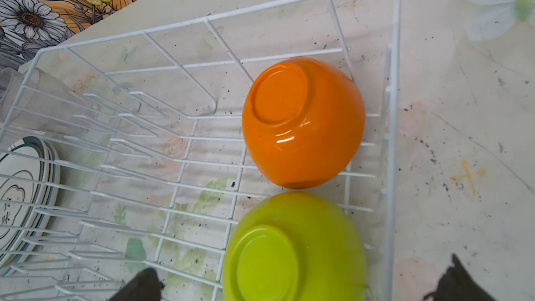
Query: Depth comparison between the orange bowl at (303, 112) and the lime-green bowl at (294, 269): which is farther?
Result: orange bowl
Query: teleop here, will the orange bowl at (303, 112) fit between the pads at 4 centimetres open? Answer yes or no.
Result: no
